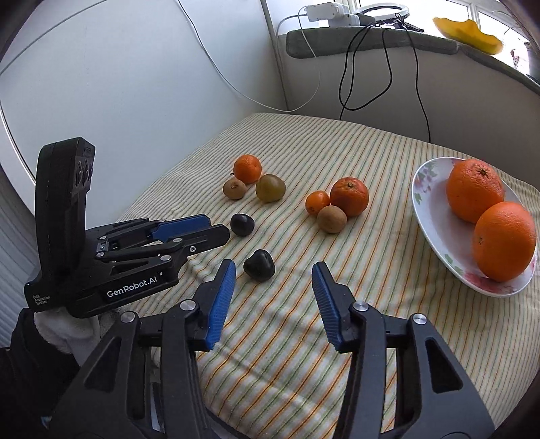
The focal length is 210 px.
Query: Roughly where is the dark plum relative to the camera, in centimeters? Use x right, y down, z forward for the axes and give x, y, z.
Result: [-2.9, 1.0, 20.3]
